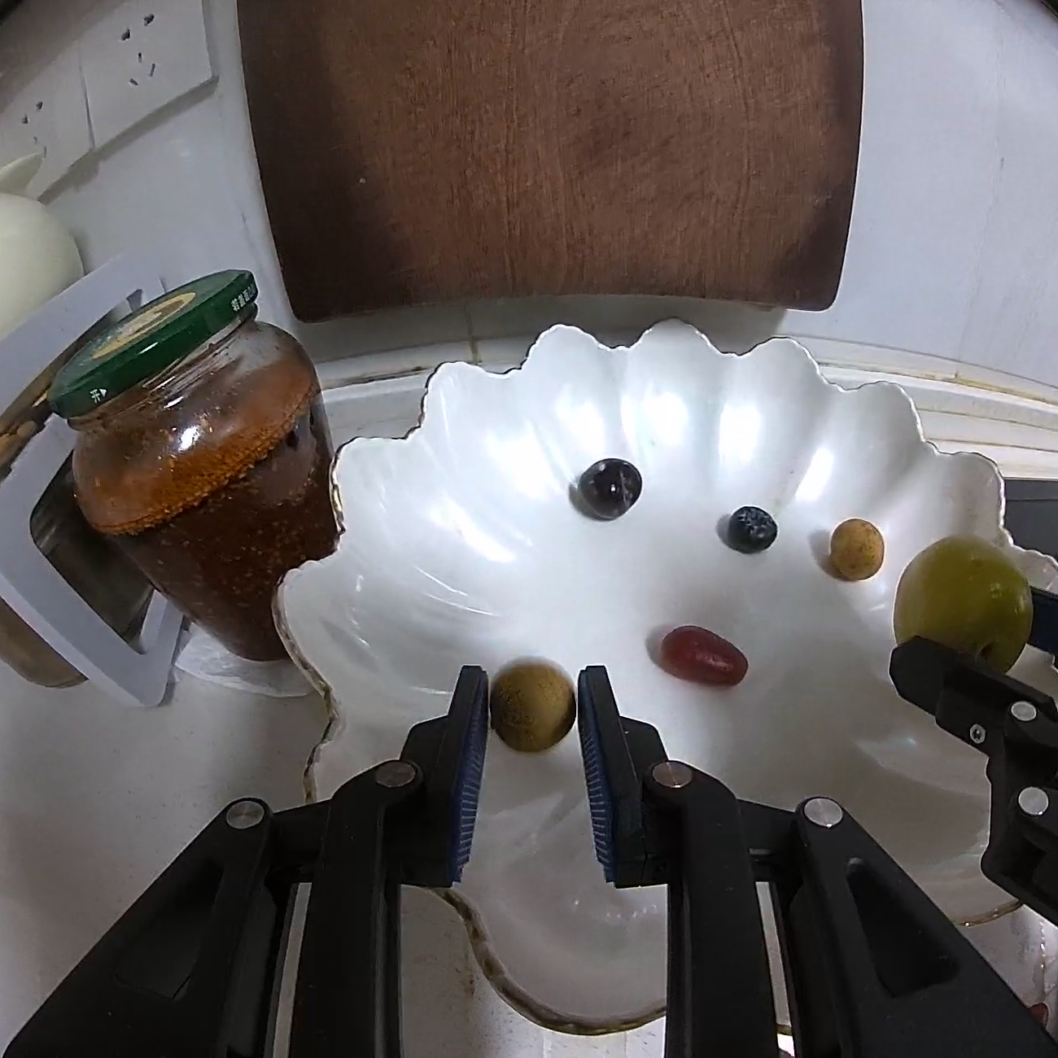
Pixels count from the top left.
> quick one: does the brown-filled jar move right or left to get to the blueberry?
Right
> To get the brown-filled jar over to the dark grape near (610, 487), would it have to go right or left in the image?
Right
> Direction check: does moving the small tan round fruit near (533, 706) to the red grape near (703, 655) mean going left or right in the image?
Right
